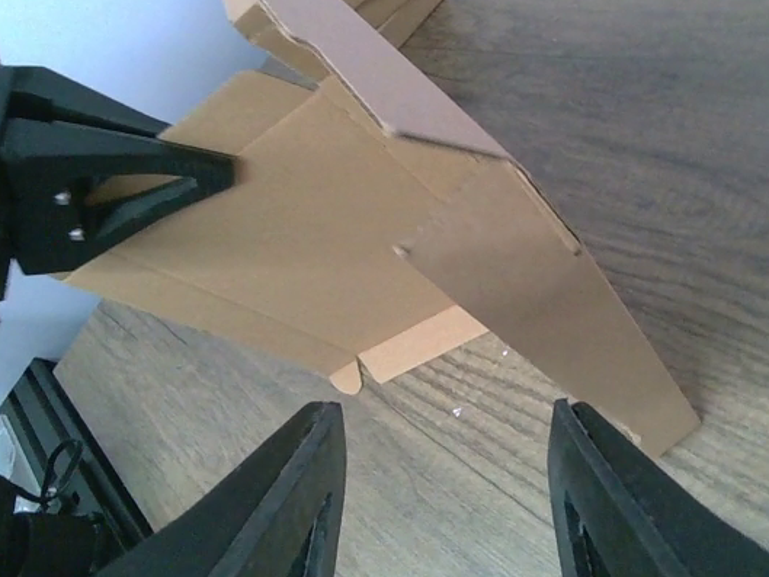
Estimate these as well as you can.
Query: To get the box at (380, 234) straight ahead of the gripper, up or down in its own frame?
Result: down
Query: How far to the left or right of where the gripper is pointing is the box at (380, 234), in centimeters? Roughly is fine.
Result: 3 left
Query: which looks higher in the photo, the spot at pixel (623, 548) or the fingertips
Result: the fingertips
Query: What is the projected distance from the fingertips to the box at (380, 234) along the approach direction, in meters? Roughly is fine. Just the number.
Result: 0.19
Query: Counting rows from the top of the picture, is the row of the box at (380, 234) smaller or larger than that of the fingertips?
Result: smaller
